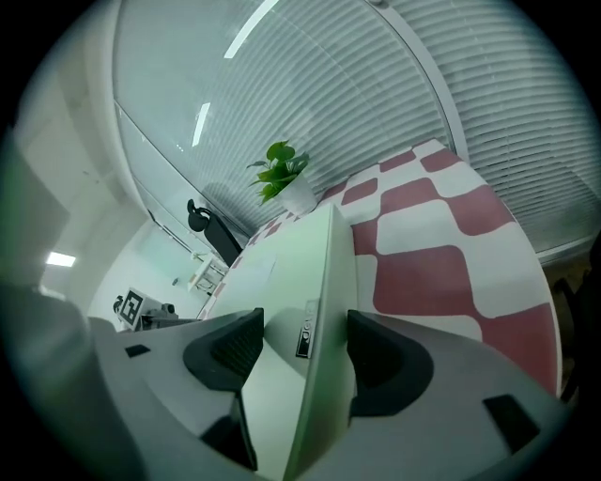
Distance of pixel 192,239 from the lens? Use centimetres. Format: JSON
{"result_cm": 171.4}
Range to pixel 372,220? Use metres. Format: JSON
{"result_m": 0.203}
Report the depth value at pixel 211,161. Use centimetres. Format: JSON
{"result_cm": 56.3}
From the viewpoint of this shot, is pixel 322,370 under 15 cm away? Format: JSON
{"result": true}
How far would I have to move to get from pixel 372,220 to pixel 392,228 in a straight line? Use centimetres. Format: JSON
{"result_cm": 4.2}
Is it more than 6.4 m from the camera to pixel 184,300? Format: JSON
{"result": false}
